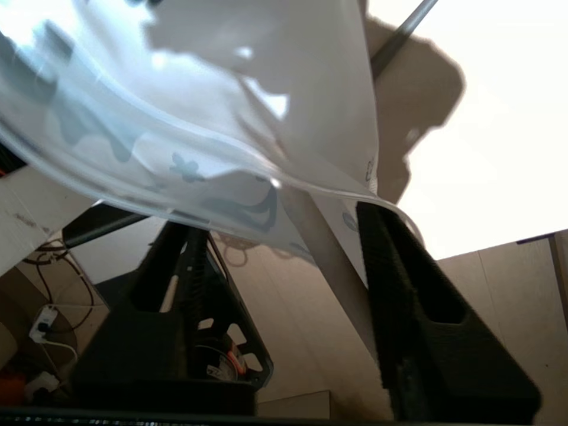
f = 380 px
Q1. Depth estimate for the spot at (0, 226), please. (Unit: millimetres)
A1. around 185 mm

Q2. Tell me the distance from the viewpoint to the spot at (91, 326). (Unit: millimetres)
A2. around 1427 mm

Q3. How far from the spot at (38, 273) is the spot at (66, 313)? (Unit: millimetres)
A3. around 192 mm

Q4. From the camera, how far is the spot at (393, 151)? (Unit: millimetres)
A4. around 251 mm

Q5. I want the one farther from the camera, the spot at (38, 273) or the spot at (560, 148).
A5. the spot at (38, 273)

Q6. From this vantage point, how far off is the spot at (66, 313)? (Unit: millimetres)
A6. around 1422 mm

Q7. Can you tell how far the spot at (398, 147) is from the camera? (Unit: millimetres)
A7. around 249 mm

